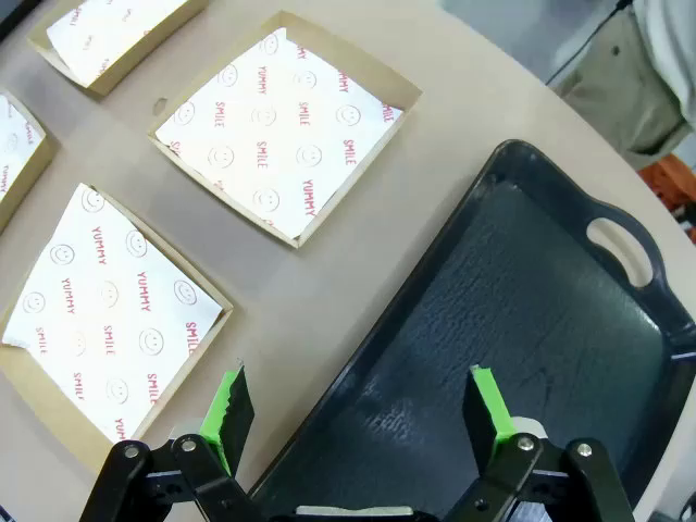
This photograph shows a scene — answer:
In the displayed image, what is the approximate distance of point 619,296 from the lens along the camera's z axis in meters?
0.28

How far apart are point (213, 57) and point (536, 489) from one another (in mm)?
332

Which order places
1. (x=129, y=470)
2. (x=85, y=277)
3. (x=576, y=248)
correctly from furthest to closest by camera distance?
(x=576, y=248) > (x=85, y=277) > (x=129, y=470)

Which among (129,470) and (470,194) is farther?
(470,194)

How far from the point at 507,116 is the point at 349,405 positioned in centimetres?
25.5

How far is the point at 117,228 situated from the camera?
22.3 cm

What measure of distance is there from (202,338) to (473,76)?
0.29 m

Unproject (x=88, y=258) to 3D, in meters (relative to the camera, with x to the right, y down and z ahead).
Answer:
(-0.177, -0.008, 0.223)

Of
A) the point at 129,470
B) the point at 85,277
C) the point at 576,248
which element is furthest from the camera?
the point at 576,248

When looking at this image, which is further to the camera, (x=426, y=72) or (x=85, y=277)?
(x=426, y=72)

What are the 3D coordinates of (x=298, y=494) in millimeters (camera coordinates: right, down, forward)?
(-35, 143, 223)

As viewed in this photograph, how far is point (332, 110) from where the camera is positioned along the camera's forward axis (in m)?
0.27

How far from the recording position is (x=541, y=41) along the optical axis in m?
0.77

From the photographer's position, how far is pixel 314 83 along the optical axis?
10.72 inches

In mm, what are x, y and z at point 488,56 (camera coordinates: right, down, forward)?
(119, -188, 298)

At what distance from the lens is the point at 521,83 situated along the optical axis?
301 millimetres

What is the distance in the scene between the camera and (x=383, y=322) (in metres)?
0.23

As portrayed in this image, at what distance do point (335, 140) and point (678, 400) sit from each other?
373 millimetres

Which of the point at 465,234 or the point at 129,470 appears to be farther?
the point at 465,234

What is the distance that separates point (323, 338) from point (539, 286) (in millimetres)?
162

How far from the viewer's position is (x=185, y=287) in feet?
0.77

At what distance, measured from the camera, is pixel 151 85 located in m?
0.26

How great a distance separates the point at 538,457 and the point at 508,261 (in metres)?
0.20
